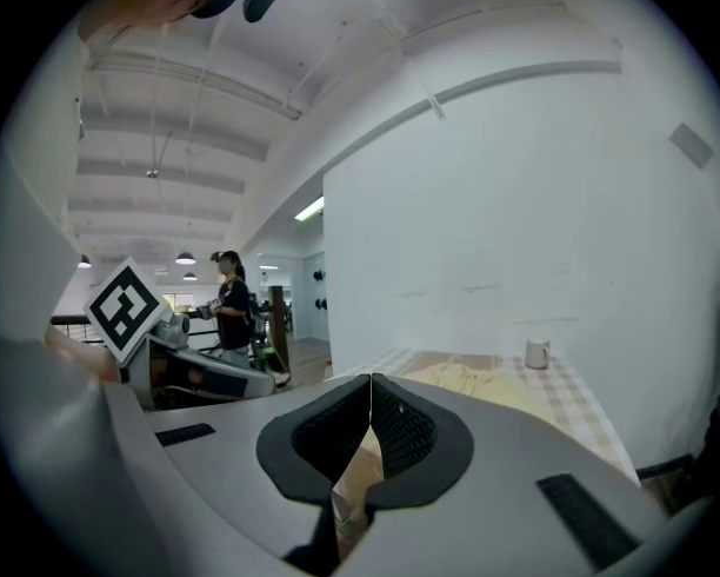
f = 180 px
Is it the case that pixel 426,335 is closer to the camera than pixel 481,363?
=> No
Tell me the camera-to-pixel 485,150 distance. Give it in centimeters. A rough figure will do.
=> About 58 cm from the camera.
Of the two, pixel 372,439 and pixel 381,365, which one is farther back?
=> The farther one is pixel 381,365.
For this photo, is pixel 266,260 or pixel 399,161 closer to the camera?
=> It looks like pixel 399,161 is nearer.
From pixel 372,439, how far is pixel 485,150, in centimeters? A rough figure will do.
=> Best guess: 112 cm.
